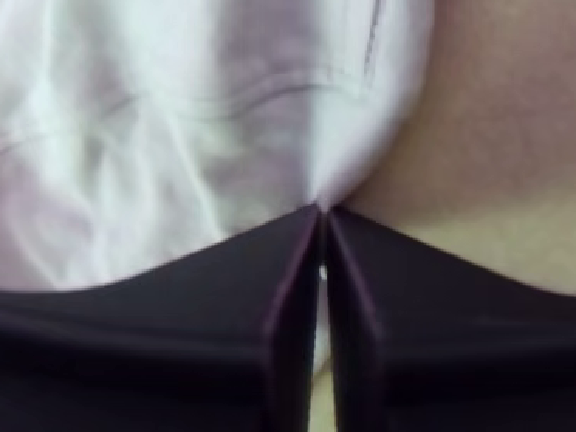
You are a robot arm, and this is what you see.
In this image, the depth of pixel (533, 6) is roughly 84 millimetres.
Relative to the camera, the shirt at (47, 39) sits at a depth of 111 millimetres.
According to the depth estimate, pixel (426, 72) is 96 millimetres from the camera.
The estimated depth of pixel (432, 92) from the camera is 97 millimetres.
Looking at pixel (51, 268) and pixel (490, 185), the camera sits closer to pixel (490, 185).
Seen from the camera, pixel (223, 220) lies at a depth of 117 millimetres.
